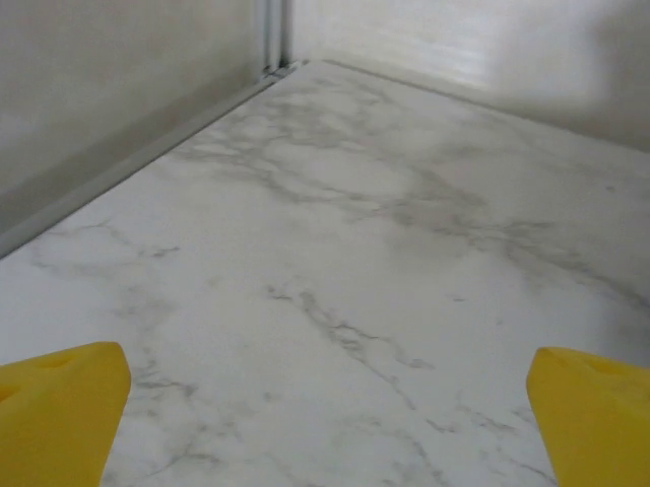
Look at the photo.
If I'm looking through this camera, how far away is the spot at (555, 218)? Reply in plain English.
Looking through the camera, the spot at (555, 218) is about 29.7 centimeters away.
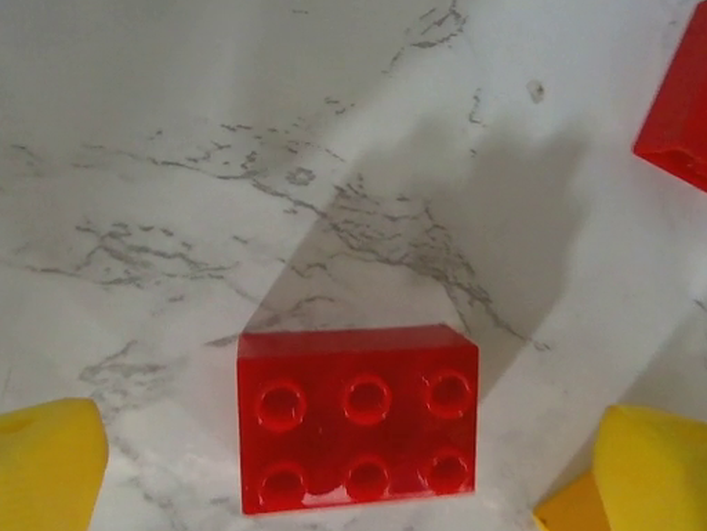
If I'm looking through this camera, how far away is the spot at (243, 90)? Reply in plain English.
Looking through the camera, the spot at (243, 90) is about 11.2 centimeters away.
